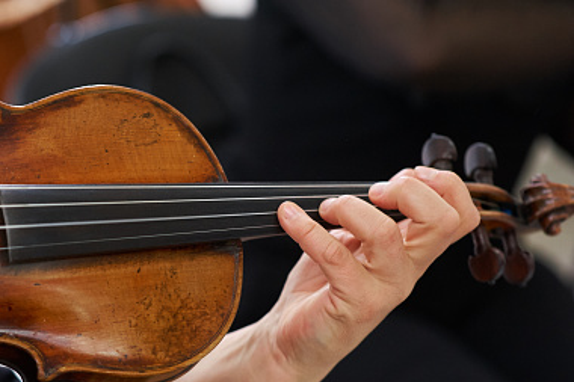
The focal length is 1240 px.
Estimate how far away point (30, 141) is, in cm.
58.5
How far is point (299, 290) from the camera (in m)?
0.668
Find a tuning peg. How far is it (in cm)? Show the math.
Position in the image: (517, 260)
Opposite edges: (508, 231), (523, 284)
Apparent size = sqrt((523 - 508)^2 + (284 - 231)^2) = 55 px
Actual size: about 3.1 cm
Depth = focal length * actual size / apparent size = 1240 * 3.1 / 55 = 69.9 cm
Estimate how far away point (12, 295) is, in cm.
55.7
